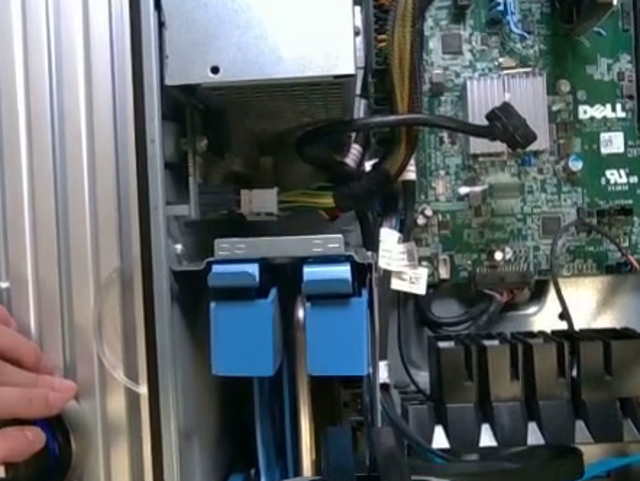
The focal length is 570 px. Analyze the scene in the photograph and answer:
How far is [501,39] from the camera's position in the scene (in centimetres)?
32.4

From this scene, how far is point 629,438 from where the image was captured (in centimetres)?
24.7

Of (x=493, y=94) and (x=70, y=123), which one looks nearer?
(x=493, y=94)

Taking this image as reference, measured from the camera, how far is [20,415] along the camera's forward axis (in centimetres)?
32.0

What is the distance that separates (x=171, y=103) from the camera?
0.635 feet

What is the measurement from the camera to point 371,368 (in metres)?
0.202

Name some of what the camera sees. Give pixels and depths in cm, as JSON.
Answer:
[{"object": "black knob", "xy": [36, 449], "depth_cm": 32.1}]

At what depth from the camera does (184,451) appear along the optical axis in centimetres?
20.2

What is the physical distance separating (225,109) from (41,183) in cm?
20.6

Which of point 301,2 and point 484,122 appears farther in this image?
point 484,122

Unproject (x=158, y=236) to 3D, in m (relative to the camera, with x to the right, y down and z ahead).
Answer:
(-0.052, -0.001, 0.182)

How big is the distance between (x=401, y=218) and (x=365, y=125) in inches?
2.15

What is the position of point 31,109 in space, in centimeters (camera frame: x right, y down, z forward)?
(-18.8, -8.5, 36.5)

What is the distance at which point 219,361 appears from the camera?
0.196 metres

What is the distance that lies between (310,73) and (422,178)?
15.9 centimetres

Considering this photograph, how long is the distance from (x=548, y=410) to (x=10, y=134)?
35.4 centimetres

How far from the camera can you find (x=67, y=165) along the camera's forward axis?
36.5 cm

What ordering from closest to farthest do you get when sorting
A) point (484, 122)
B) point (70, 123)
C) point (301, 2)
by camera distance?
point (301, 2), point (484, 122), point (70, 123)
